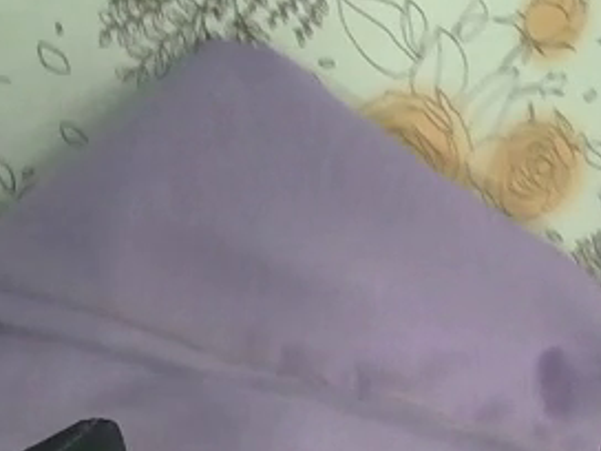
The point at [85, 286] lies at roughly 0.19 meters from the camera.
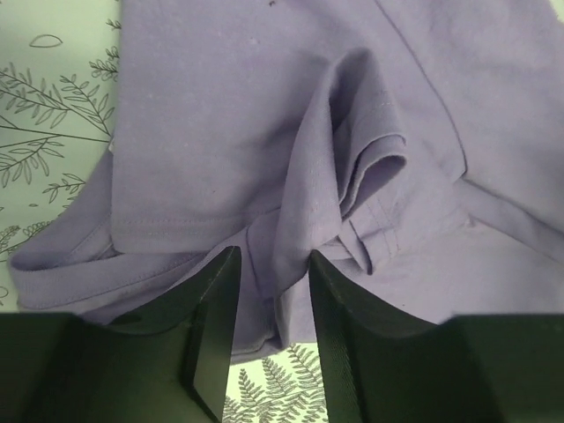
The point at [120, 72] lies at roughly 0.15 meters from the camera.
